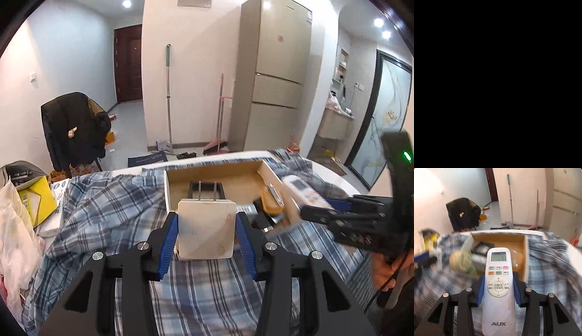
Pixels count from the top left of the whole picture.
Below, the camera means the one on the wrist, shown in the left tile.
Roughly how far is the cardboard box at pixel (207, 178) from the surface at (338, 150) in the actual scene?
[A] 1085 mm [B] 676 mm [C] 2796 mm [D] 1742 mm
C
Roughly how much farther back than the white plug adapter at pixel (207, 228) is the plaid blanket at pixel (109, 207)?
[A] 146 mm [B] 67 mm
A
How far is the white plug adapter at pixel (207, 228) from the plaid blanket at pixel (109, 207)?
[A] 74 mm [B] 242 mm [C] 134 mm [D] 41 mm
B
